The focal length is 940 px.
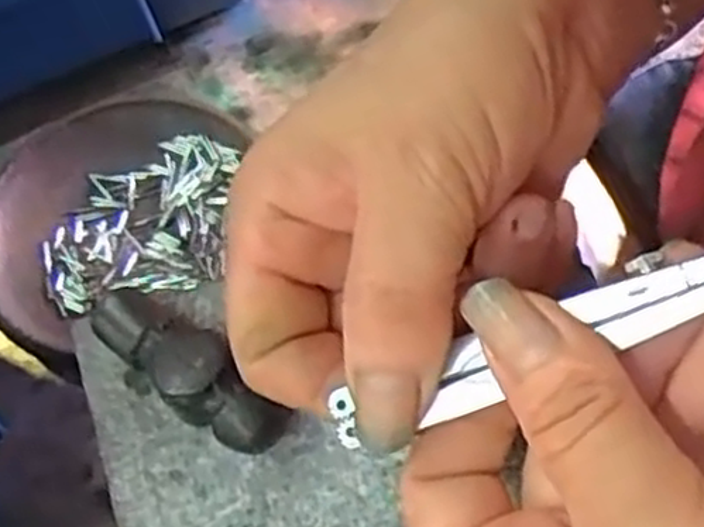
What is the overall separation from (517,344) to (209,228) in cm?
21.1

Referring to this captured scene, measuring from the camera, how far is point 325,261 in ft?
0.704

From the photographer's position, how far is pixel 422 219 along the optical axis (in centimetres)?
18.4

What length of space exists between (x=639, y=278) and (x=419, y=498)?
0.063 metres

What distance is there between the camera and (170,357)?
259mm

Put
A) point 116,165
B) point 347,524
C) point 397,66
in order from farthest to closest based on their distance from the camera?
1. point 116,165
2. point 347,524
3. point 397,66

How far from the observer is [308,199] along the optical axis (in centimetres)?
20.6

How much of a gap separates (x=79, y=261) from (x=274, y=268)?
0.567 ft

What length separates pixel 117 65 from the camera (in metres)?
0.417

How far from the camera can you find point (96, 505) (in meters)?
0.324

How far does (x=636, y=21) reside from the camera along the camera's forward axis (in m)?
0.237

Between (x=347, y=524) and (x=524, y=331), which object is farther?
(x=347, y=524)

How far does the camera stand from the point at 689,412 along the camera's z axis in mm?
182

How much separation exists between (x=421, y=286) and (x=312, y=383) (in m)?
0.041

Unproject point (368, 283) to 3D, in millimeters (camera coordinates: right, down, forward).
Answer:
(3, 4, 186)

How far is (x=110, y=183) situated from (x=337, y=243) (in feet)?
0.628

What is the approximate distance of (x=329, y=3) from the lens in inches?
16.49

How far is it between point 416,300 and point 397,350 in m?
0.011

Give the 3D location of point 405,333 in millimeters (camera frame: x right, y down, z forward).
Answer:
(10, 14, 183)

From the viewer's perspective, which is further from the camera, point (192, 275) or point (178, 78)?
point (178, 78)

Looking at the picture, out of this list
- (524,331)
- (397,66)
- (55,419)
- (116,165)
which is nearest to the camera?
(524,331)

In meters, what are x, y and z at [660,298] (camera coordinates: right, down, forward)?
(0.058, 0.007, 0.175)
